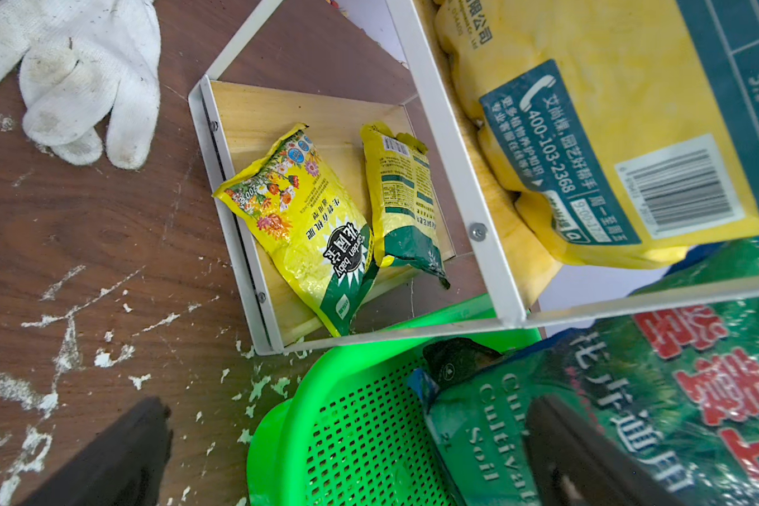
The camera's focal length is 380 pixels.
Laterally, the yellow-and-green fertilizer bag at pixel (655, 32) lies away from the gripper tips by 94 mm right.
The distance separating the green basket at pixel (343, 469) from the fingertips is 252 mm.
The along-axis distance from the fingertips to the yellow-and-green fertilizer bag at pixel (655, 32) works out to 60 mm.
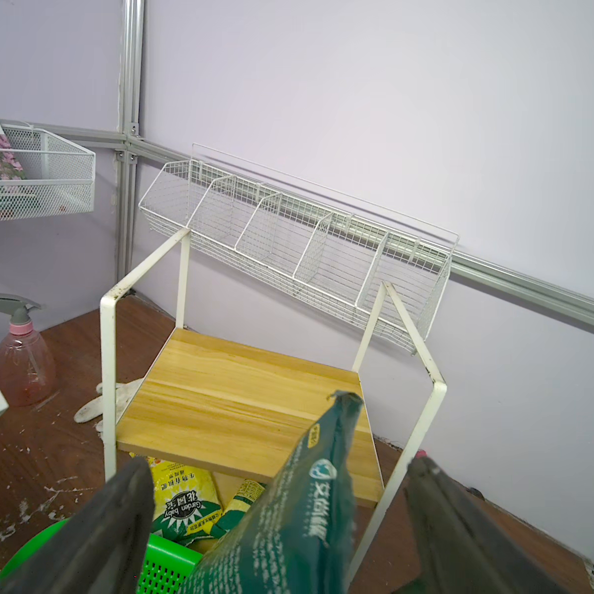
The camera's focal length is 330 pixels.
Laterally, the yellow-and-green fertilizer bag at pixel (187, 510) lies away from the gripper tips by 119 mm left.
The distance separating the green basket at pixel (171, 562) from the fingertips is 358 mm.
The along-axis distance from the fingertips to the yellow-and-green fertilizer bag at pixel (187, 510) works out to 204 mm.
